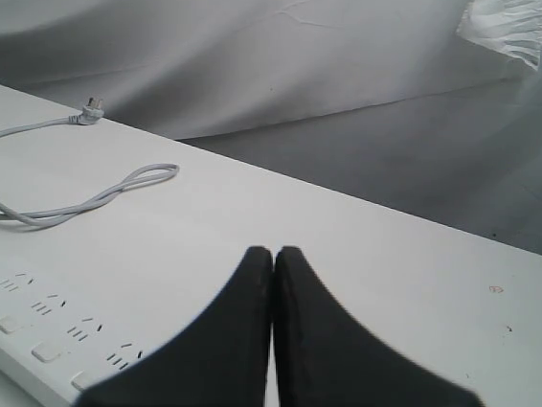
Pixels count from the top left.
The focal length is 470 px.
Operator: Which half of the picture (right or left) would you mask so that the power strip disappears?
Robot: left
Operator: Moving sideways, through which edge could the power strip leave the frame only after the longer trip: left or right?
Robot: right
